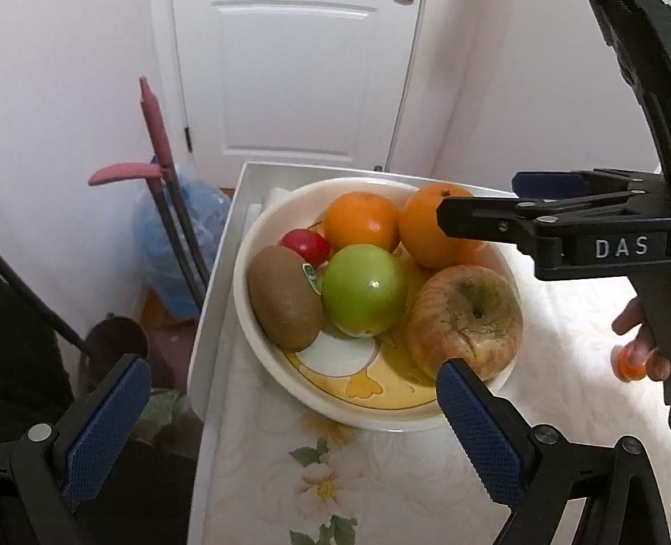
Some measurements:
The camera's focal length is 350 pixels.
extra camera distance the point at (451,53) compared to the white table @ (218,310): 70.2 centimeters
true distance the point at (7,150) to the kiwi @ (283,305): 57.8 centimeters
further back: the small red fruit @ (306,246) or the kiwi @ (283,305): The small red fruit
the point at (93,205) distance from viewpoint: 68.5 centimeters
distance from camera to the green apple @ (364,290): 19.5 centimeters
the small red fruit @ (306,246) to the green apple @ (364,290) dist: 6.0 centimeters
the point at (7,150) range from camera: 36.7 centimeters
greater camera distance (the point at (441,353), the point at (475,208)): The point at (441,353)
